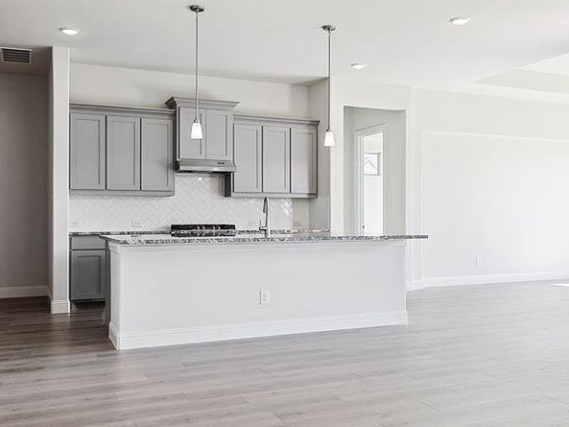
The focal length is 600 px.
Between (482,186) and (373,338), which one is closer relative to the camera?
(373,338)

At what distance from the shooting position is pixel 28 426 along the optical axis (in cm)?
299

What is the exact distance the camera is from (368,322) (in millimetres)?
5647

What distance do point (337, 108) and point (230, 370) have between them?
470 centimetres

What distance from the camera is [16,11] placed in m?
5.29

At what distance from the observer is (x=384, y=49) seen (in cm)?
656

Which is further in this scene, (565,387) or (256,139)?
(256,139)

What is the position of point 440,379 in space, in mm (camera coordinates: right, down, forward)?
(1004, 1065, 3850)

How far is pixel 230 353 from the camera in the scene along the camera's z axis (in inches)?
180

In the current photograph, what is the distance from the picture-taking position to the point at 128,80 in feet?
24.3

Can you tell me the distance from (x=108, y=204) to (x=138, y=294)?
2832 mm

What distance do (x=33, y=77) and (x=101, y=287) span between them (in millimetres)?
3013

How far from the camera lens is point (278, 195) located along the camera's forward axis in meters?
7.92

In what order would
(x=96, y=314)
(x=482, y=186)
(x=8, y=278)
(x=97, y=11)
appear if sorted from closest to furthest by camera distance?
(x=97, y=11) → (x=96, y=314) → (x=8, y=278) → (x=482, y=186)

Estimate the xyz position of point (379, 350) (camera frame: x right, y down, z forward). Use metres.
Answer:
(0.74, 1.07, 4.67)

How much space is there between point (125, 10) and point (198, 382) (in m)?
3.30

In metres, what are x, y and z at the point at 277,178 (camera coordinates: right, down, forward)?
(-0.09, -0.45, 7.92)

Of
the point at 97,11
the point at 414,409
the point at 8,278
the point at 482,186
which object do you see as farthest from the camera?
the point at 482,186

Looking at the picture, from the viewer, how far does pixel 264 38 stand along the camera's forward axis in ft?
20.2

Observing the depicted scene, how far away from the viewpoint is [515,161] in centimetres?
956

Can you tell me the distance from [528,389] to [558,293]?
4.92 m

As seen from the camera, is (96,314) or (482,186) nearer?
(96,314)

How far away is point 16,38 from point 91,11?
4.27ft
